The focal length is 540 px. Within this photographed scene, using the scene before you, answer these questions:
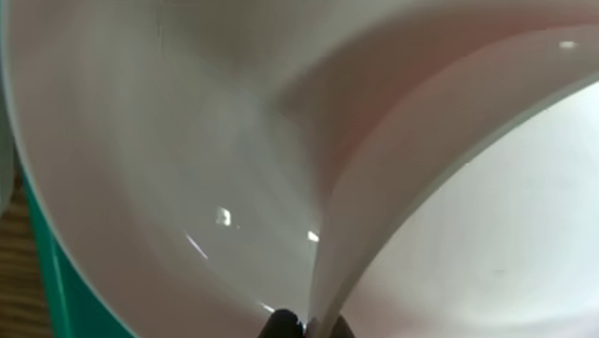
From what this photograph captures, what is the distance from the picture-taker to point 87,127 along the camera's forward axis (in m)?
0.119

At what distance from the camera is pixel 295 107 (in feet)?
0.398

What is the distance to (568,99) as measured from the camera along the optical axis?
12.0 cm

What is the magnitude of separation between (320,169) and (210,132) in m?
0.027

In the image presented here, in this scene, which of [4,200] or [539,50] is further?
[4,200]

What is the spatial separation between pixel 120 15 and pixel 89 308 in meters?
0.080

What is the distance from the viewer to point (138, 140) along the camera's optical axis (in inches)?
4.87

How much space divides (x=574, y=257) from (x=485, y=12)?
0.068 meters

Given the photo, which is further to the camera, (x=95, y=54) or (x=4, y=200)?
(x=4, y=200)

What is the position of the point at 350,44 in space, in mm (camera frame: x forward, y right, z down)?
(115, 11, -27)

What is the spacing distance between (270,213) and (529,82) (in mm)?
66

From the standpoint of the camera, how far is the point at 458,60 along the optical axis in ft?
0.385

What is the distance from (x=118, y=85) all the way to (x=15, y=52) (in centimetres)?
2.1

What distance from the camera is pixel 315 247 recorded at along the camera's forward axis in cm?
13.6

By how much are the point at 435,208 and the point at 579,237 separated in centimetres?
3.8

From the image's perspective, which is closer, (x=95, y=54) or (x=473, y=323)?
(x=95, y=54)

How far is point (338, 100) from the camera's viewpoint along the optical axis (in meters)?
0.121

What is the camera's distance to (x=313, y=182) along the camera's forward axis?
129mm

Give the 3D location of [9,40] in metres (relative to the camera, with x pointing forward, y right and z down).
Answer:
(0.104, -0.056, -0.025)

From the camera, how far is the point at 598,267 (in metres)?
0.137

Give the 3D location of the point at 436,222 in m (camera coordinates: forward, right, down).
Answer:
(0.134, 0.034, 0.013)
